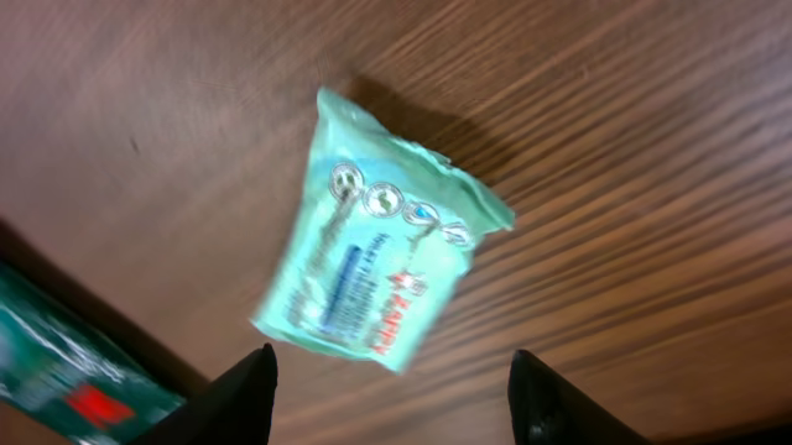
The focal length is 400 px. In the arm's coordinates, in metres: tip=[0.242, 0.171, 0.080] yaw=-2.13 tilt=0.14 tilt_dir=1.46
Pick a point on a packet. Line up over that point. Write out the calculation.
Packet: at (400, 214)
Spot straight below the gripper: (415, 234)
Offset right in the picture: about -0.006 m
Offset up in the picture: about 0.008 m
Picture right, in the arm's axes = (cos(yaw), sin(yaw)) = (cos(-2.13), sin(-2.13)) = (-0.531, -0.848)
Picture up, in the arm's axes = (-sin(yaw), cos(yaw)) = (0.848, -0.531)
Move = offset right * picture right + offset up * picture up = -0.006 * (-0.531, -0.848) + 0.008 * (0.848, -0.531) = (0.010, 0.001) m
Target = tip + move = (0.242, 0.171) + (0.010, 0.001) = (0.252, 0.172) m
Length of the move = sqrt(0.010^2 + 0.001^2) = 0.010 m
Lined up before moving (within 0.02 m)? 0.010 < 0.02, so yes
